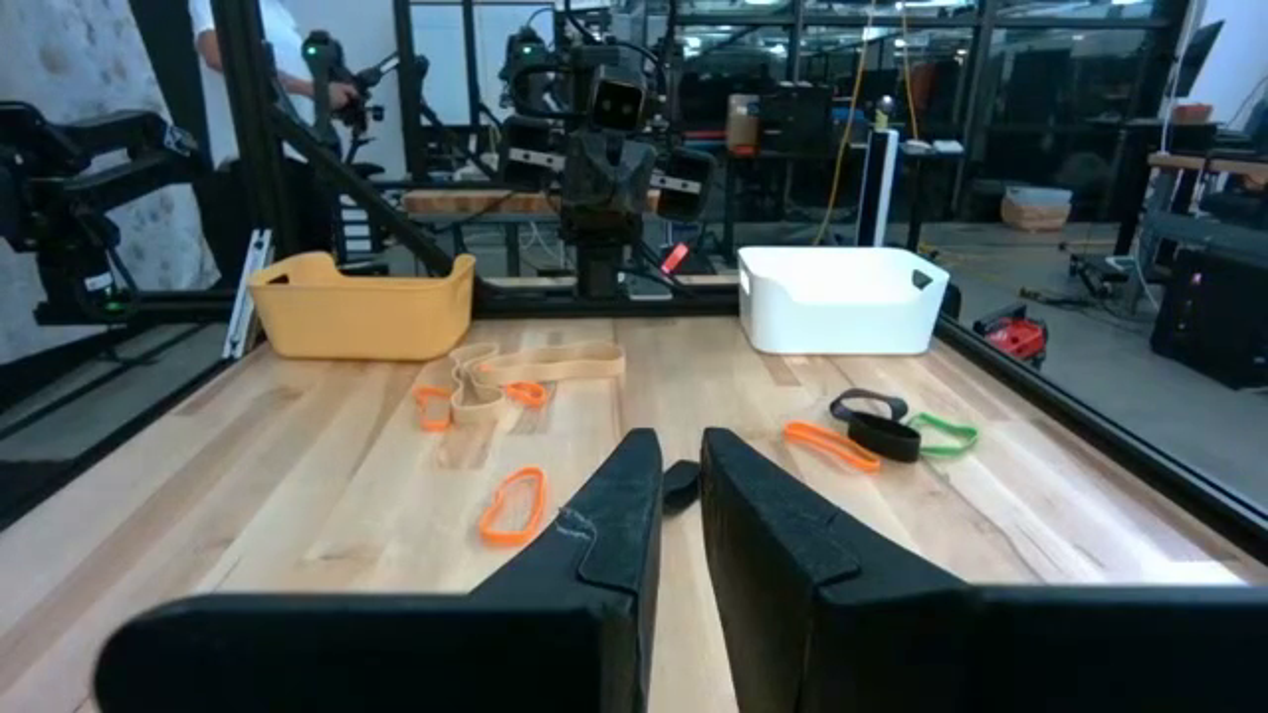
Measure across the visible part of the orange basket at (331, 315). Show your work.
Physical span ~ 19.7 cm
Edges: (255, 303), (469, 308)
Span in the image = sqrt((469 - 255)**2 + (308 - 303)**2) = 214 px
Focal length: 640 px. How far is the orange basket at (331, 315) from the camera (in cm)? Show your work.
Distance from the camera = focal length * physical span / span in the image = 640 * 19.7 / 214 = 58.9 cm
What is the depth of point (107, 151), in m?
0.925
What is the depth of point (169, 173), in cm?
110.9
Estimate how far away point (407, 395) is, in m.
0.558
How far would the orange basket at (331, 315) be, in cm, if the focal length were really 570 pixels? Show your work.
Distance from the camera = focal length * physical span / span in the image = 570 * 19.7 / 214 = 52.5 cm
